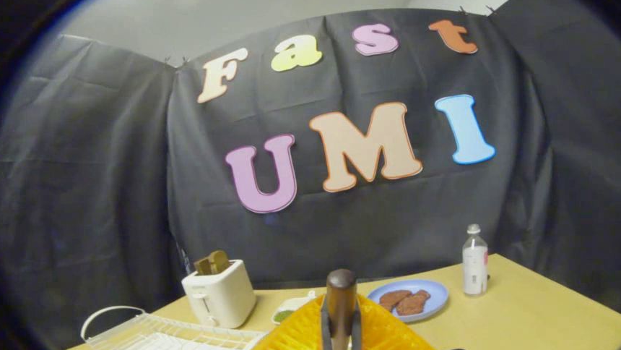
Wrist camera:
Query: How much more distant from the viewpoint is pixel (x=172, y=262) than pixel (x=389, y=285)? Reply in plain English.
Result: The range offset of pixel (x=172, y=262) beyond pixel (x=389, y=285) is 348 millimetres.
Query: Find the depth of pixel (x=381, y=152). Reply in plain English.
Result: In this image, the depth of pixel (x=381, y=152) is roughly 815 millimetres.
Query: Pick the nearer of pixel (x=409, y=201) and pixel (x=208, y=234). Reply in plain English.
Result: Looking at pixel (x=409, y=201) and pixel (x=208, y=234), the camera sits closer to pixel (x=409, y=201).
